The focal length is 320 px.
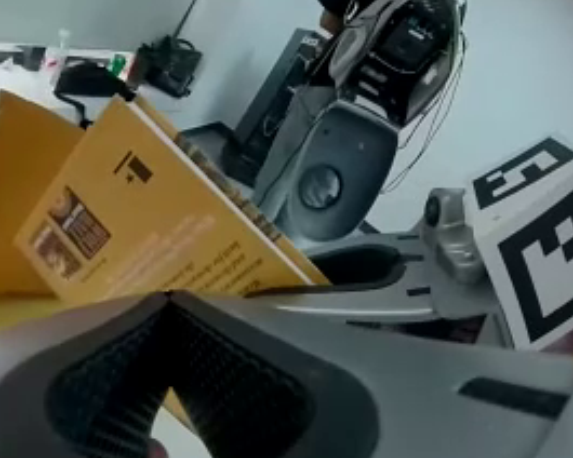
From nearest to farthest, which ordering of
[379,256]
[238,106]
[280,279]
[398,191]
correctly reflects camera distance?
[280,279] → [379,256] → [238,106] → [398,191]

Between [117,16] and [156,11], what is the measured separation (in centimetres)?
27.3

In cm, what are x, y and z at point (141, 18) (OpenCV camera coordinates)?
(-56.9, -89.5, 109.6)

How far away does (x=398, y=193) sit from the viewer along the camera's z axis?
278.1cm

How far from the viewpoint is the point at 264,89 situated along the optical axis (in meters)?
2.08

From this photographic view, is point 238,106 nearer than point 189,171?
No

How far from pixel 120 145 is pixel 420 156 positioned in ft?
8.97

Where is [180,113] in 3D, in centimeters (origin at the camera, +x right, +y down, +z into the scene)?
(-57.5, -64.8, 169.9)

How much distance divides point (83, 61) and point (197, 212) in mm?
1139

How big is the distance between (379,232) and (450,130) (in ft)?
3.22

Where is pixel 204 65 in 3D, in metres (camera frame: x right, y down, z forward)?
(-0.400, -0.869, 1.568)

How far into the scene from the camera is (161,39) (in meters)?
1.35

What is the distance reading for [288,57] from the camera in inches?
74.96

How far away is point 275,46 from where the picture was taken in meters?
2.25

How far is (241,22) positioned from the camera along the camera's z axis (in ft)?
5.22

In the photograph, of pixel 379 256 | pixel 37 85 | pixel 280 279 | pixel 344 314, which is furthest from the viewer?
pixel 37 85

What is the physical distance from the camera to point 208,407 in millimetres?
101

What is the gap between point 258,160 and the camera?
2.18m

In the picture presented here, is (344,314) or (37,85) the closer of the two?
(344,314)

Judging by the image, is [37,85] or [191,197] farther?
[37,85]

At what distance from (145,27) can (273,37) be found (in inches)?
51.59

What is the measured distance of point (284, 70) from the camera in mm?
1913

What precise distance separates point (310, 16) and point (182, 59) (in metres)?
1.29
